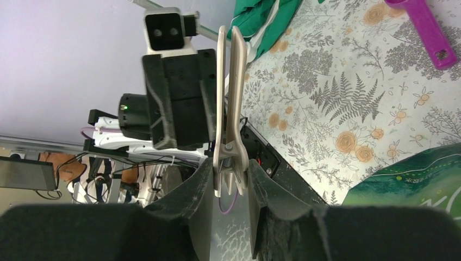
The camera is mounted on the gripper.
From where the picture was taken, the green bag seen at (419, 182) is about 221 mm away.
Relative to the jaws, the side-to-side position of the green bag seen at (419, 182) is 179 mm right.
